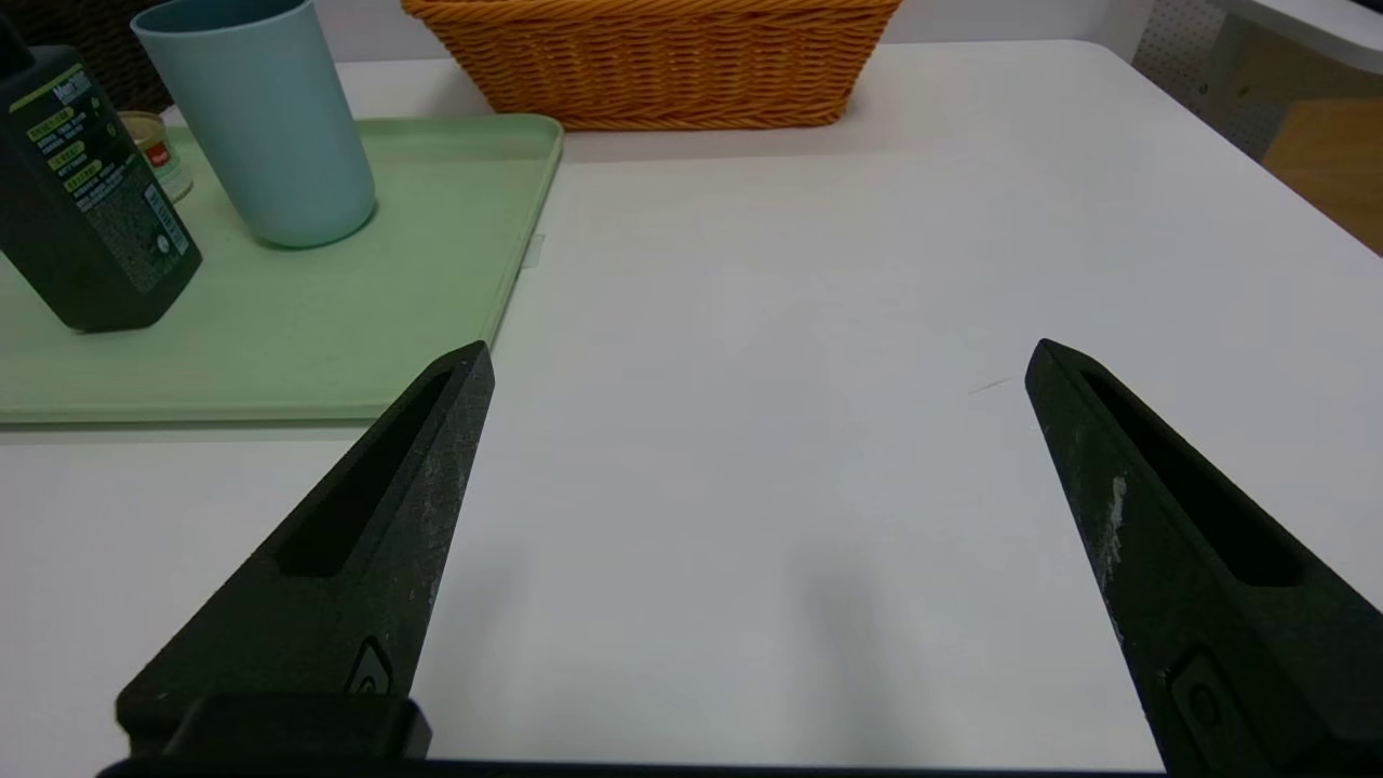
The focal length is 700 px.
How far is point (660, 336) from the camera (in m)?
0.299
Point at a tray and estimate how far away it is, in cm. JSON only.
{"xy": [325, 325], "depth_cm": 31.1}
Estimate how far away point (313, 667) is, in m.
0.062
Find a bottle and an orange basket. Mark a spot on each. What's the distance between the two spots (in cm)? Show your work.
Bottle: pixel (88, 205), depth ≈ 27.9 cm
Orange basket: pixel (659, 58), depth ≈ 40.8 cm
Difference across the image ≈ 25.3 cm
Depth difference = 40.8 − 27.9 = 12.9 cm
Total distance = √(difference across the image² + depth difference²) = √(25.3² + 12.9²) = 28.4 cm
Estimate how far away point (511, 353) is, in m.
0.294
